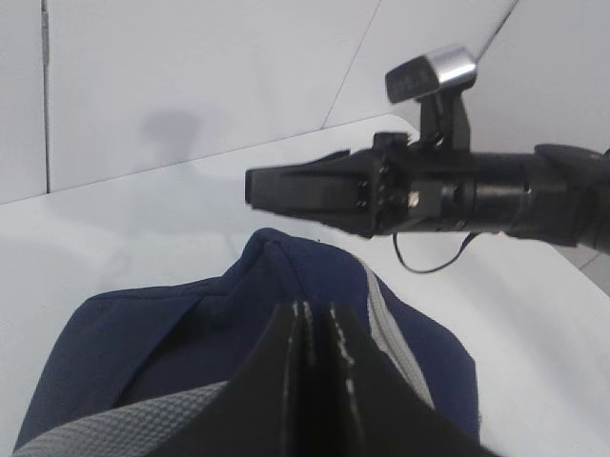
Query: is the camera less than 30 cm away from the spot at x=514, y=372
Result: No.
Query: Compare the spot at x=63, y=53 with the spot at x=489, y=414: which one is closer to the camera?
Result: spot at x=63, y=53
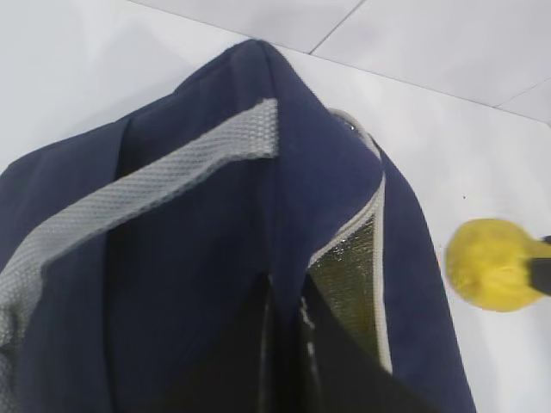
Query: is the camera less than 30 cm away from the spot at x=458, y=186
Result: No.
Query: Compare the spot at x=428, y=160 with the spot at x=94, y=53: which one is closer to the camera?
Result: spot at x=94, y=53
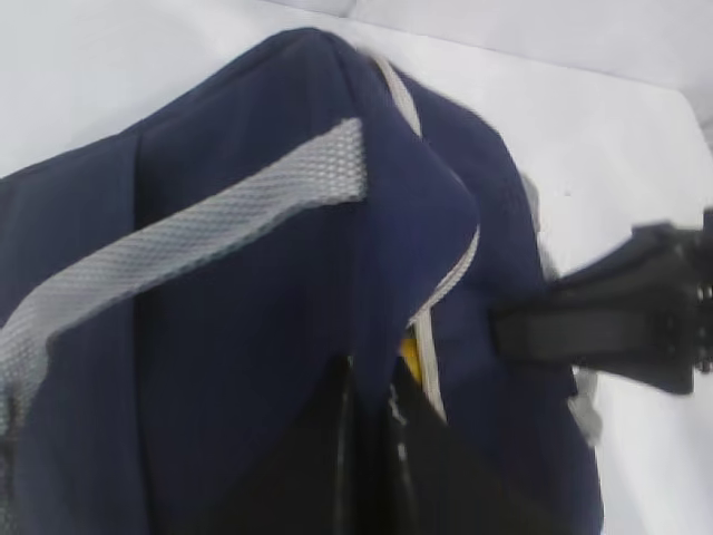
Query: is the camera less than 30 cm away from the spot at x=618, y=426
Result: No.
Query: Compare the spot at x=605, y=445 with the spot at x=549, y=139: which one is closer to the camera?
Result: spot at x=605, y=445
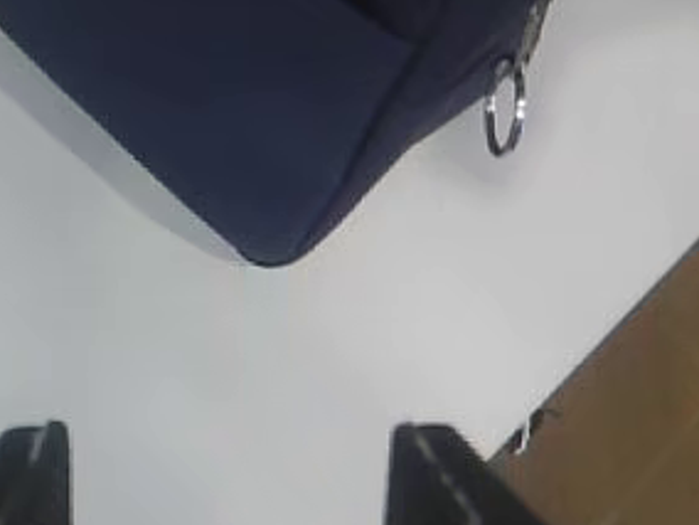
Query: is the camera less than 20 cm away from the spot at x=146, y=50
Result: No.
Query: Compare the spot at x=459, y=48 with the spot at x=18, y=247: which one is closer to the camera?
Result: spot at x=459, y=48
